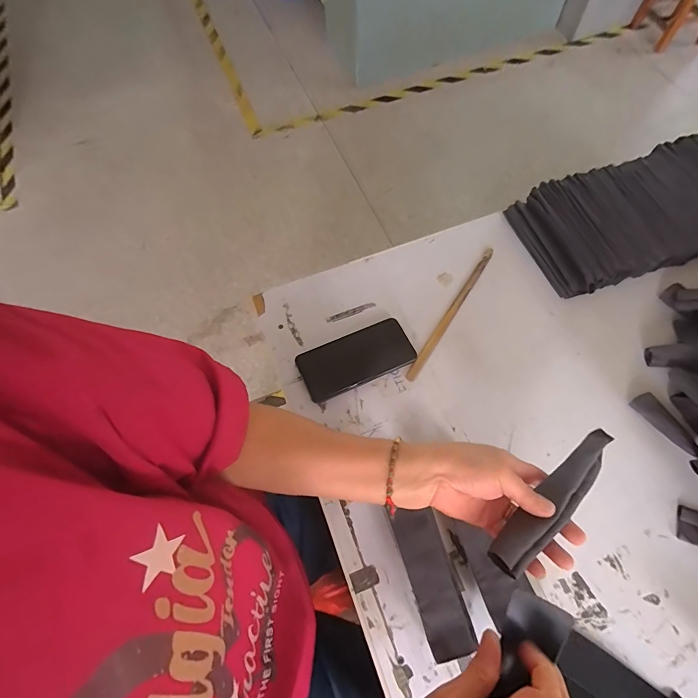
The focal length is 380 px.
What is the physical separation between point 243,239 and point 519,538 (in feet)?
5.55

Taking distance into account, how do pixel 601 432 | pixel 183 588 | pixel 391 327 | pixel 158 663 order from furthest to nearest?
1. pixel 391 327
2. pixel 601 432
3. pixel 183 588
4. pixel 158 663

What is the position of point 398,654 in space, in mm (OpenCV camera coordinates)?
(55, 342, 420)

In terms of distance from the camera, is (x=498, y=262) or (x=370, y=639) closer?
(x=370, y=639)

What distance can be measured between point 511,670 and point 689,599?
0.995 ft

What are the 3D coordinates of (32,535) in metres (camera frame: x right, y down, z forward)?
(-0.157, 0.092, 0.191)

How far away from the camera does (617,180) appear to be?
612mm

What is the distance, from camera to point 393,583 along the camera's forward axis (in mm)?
449

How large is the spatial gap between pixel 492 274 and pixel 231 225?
149.8cm

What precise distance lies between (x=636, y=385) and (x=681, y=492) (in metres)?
0.14

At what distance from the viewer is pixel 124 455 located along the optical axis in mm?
246

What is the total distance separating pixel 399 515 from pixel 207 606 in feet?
0.84

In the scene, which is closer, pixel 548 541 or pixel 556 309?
pixel 548 541

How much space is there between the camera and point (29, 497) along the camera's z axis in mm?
192

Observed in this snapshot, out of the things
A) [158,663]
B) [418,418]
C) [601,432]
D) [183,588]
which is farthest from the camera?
[418,418]

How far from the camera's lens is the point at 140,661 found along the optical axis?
20.8 centimetres

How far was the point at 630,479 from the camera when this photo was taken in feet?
1.59

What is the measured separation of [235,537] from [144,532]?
88 mm

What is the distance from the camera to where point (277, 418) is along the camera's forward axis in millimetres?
391

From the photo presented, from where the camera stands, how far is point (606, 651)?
0.41 meters

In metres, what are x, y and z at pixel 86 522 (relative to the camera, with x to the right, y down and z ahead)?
(-0.142, 0.094, 0.208)

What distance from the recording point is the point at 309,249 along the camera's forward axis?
170.8 cm
